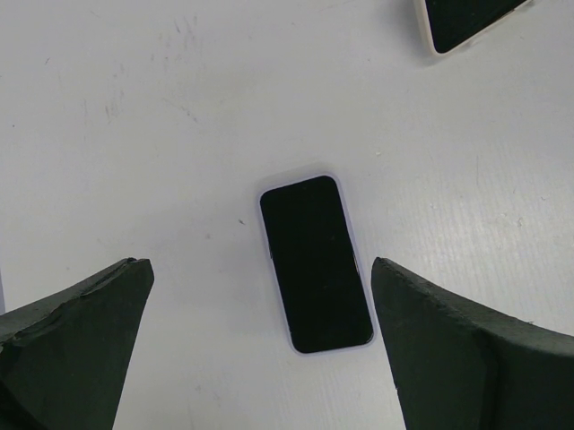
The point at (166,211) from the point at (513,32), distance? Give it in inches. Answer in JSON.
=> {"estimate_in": 13.4}
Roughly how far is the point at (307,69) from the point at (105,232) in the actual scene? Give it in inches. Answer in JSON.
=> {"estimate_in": 10.3}
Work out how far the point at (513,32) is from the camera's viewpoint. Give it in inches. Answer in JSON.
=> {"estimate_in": 12.7}
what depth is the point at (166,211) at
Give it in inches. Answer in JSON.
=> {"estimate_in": 15.1}
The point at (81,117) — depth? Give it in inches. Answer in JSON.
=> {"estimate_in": 16.2}
